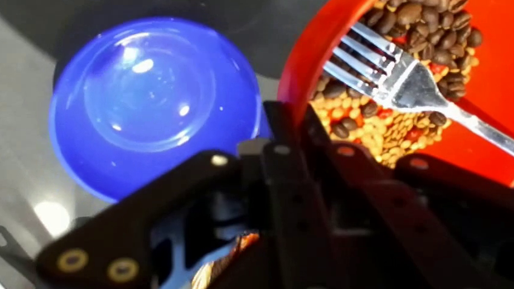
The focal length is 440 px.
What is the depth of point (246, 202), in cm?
12.1
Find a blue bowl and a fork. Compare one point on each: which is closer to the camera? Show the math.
Blue bowl: pixel (157, 98), depth ≈ 33.3 cm
Fork: pixel (396, 82), depth ≈ 19.0 cm
Compare the depths: 19.0 < 33.3
Closer: fork
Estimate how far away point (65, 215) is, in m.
0.36
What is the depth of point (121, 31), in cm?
26.6
